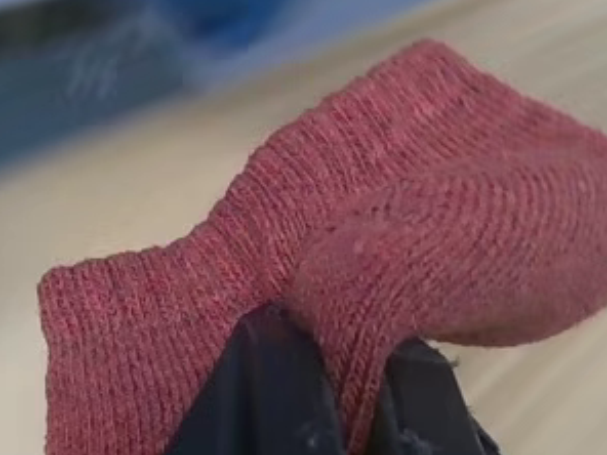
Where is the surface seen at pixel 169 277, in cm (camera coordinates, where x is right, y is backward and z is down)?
(-1.8, -10.3, 0.6)

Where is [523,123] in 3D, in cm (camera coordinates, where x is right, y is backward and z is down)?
(2.8, -10.6, -1.3)

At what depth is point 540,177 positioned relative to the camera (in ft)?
0.299

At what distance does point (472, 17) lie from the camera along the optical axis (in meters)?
0.354

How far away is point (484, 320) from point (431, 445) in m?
0.023

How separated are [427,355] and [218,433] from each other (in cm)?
2.5

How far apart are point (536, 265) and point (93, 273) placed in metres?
0.056

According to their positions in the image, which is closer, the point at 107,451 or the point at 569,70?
the point at 107,451

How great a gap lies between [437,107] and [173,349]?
4.6 cm

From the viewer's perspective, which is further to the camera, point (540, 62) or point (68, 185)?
point (540, 62)

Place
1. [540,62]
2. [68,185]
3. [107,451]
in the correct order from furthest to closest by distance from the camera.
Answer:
[540,62]
[68,185]
[107,451]

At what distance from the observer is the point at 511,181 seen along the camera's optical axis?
0.294ft

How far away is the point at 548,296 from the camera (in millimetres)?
91

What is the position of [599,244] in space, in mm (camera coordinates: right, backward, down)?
(33, -93, 2)

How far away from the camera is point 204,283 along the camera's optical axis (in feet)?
0.332

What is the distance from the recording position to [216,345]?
0.096 meters

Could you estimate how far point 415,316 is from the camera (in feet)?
0.269

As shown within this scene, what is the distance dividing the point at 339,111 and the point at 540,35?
0.274 meters

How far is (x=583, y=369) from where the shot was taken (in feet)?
0.790

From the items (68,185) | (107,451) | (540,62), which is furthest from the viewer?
(540,62)

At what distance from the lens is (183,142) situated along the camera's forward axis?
25.2 centimetres
